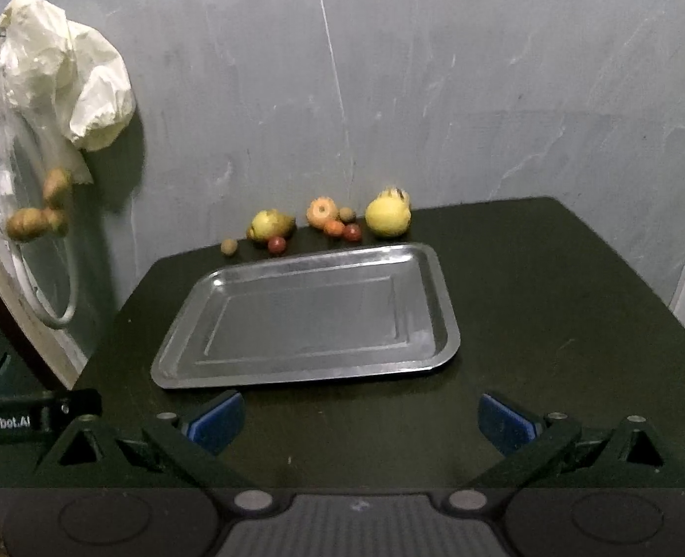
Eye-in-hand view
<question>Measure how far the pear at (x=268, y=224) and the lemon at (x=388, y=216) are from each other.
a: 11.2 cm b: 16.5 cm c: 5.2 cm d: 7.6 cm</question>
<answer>b</answer>
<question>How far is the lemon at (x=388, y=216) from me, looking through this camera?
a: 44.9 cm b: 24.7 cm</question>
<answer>a</answer>
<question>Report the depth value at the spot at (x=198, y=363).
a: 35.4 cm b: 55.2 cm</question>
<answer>a</answer>
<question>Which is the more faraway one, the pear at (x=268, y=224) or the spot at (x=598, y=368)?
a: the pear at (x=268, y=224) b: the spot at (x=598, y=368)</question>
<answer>a</answer>
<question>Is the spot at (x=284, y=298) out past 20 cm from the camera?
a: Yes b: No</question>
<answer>a</answer>
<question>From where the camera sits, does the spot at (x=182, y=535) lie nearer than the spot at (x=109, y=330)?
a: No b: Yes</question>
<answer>b</answer>
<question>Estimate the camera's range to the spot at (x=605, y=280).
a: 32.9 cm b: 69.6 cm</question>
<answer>a</answer>
